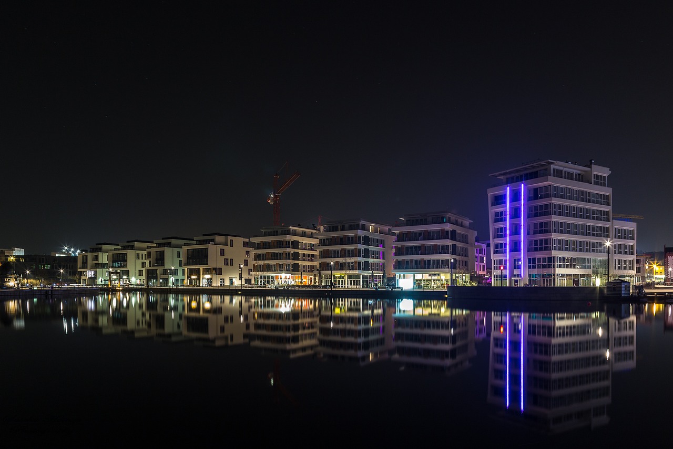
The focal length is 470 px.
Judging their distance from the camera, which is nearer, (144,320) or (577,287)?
(144,320)

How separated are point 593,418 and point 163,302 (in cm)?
5785

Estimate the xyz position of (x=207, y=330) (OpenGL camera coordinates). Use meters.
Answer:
(-8.09, -6.63, -29.47)

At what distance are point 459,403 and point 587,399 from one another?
3.80m

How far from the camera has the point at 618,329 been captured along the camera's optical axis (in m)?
29.7

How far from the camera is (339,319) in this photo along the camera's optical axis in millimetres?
35906

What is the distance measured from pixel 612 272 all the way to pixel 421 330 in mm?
61935

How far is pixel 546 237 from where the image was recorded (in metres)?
69.6

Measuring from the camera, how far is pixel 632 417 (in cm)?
1188

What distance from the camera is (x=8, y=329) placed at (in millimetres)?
32000

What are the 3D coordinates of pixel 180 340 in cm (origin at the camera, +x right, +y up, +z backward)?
(-833, -618, -2502)

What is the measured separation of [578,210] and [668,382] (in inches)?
2483

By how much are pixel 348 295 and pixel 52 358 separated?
5590 cm

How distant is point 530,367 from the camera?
1758 cm

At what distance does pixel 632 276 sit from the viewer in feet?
260

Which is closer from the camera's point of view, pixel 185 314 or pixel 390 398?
pixel 390 398

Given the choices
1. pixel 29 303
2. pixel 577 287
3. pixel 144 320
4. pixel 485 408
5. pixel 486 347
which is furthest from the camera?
pixel 29 303

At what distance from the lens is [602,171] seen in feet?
249

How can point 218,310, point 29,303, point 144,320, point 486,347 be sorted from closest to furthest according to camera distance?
point 486,347, point 144,320, point 218,310, point 29,303

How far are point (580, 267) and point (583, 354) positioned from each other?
56.8 meters

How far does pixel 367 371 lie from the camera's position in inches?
659

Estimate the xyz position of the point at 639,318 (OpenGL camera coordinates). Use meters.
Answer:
(24.69, -7.62, -38.28)

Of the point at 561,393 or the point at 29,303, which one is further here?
the point at 29,303
